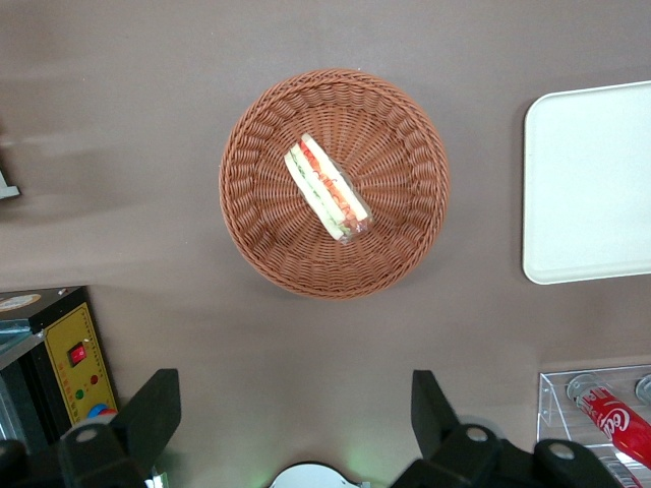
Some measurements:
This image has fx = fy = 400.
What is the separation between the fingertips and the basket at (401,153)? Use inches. Around 16.5 inches to the basket at (401,153).
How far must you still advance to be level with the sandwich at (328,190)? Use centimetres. Looks like 31.3 centimetres.
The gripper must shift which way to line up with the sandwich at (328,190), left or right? That's right.
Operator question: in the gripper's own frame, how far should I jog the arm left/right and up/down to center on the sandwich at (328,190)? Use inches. You'd move 0.5 inches right and 2.8 inches up.
